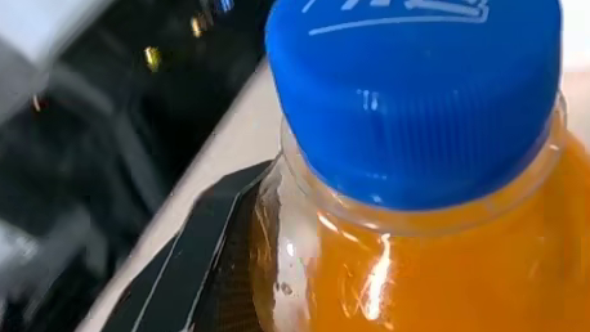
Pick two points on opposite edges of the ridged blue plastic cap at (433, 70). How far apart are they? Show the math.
Physical size ≈ 3.3 cm
Edges: (272, 70), (559, 70)
Size in the image = 559 - 272 = 287 px
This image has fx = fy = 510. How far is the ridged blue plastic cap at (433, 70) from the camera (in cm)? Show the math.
Distance = focal length · physical size / size in the image = 510 · 3.3 / 287 = 5.9 cm
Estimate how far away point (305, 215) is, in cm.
6.5
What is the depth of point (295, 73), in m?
0.056
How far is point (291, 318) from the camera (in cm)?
6.8
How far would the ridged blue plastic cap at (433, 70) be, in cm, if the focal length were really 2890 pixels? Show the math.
Distance = focal length · physical size / size in the image = 2890 · 3.3 / 287 = 33.2 cm
